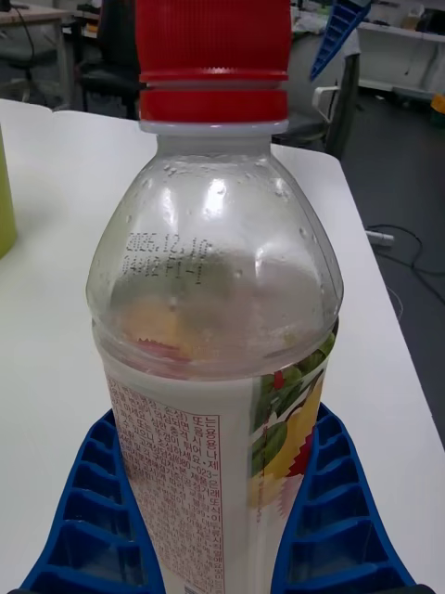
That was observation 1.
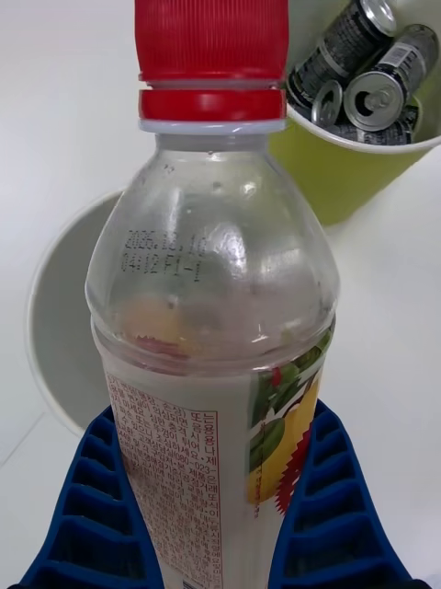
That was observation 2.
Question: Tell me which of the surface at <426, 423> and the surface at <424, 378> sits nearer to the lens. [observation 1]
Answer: the surface at <426, 423>

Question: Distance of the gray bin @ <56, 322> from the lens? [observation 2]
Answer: approximately 0.28 m

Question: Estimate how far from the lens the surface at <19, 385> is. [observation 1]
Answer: approximately 0.27 m

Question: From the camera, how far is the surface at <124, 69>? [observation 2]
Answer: approximately 0.54 m

